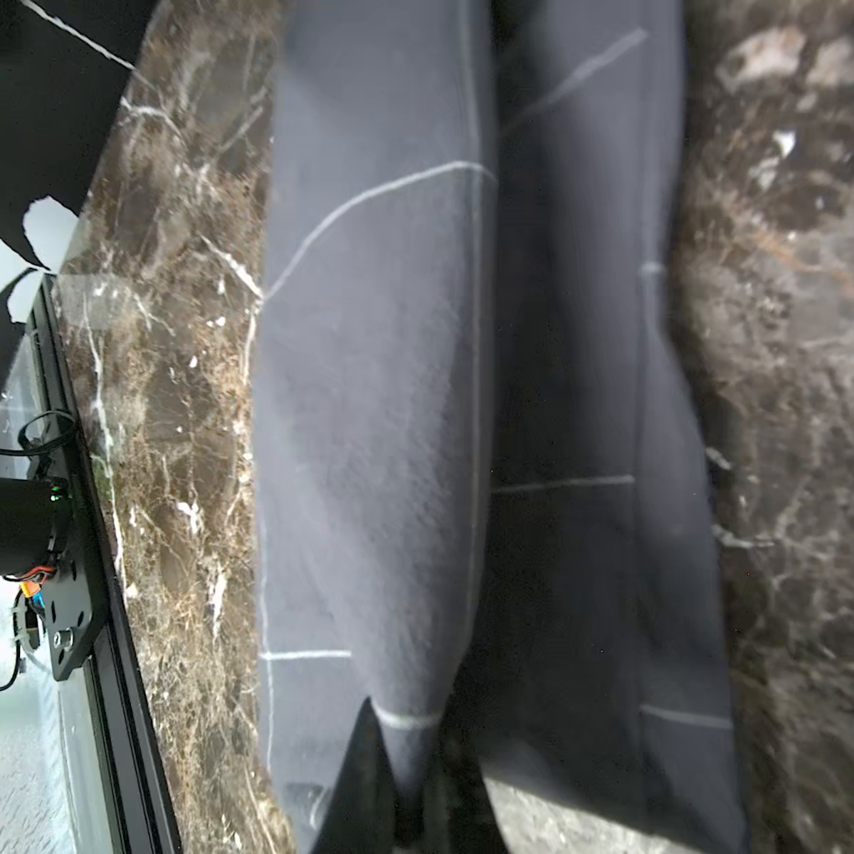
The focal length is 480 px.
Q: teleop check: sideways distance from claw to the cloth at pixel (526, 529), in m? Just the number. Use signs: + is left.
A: -0.029
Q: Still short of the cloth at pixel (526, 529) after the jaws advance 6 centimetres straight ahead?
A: No
